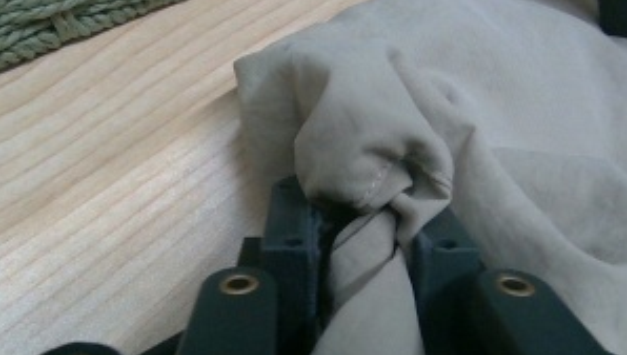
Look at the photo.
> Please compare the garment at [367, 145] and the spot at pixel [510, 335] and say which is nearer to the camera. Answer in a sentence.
The nearer one is the spot at pixel [510, 335].
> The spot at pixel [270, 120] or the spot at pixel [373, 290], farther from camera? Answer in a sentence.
It would be the spot at pixel [270, 120].
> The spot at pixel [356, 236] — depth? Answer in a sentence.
I'd say 86 millimeters.
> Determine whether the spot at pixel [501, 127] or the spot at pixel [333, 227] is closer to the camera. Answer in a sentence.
That's the spot at pixel [333, 227].
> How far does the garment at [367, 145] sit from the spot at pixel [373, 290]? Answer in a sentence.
It's about 27 millimeters.
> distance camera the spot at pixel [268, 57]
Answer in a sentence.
Its depth is about 100 millimeters.
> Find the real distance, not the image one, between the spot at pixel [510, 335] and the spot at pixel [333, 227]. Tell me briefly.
~39 millimeters
